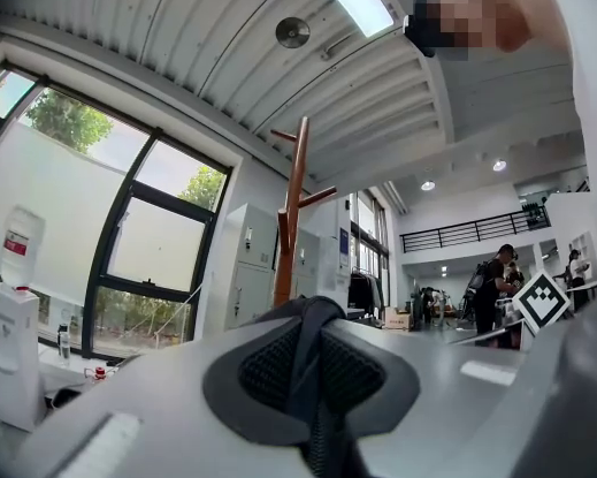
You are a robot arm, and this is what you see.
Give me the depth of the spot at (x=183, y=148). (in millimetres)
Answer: 1621 mm
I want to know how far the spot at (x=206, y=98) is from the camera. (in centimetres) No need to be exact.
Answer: 140 cm
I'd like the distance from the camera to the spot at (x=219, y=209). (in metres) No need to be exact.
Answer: 1.83 m
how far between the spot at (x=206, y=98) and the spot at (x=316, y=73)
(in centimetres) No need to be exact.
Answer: 115 cm
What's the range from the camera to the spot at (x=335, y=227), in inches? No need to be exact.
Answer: 122 in
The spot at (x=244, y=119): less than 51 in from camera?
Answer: no
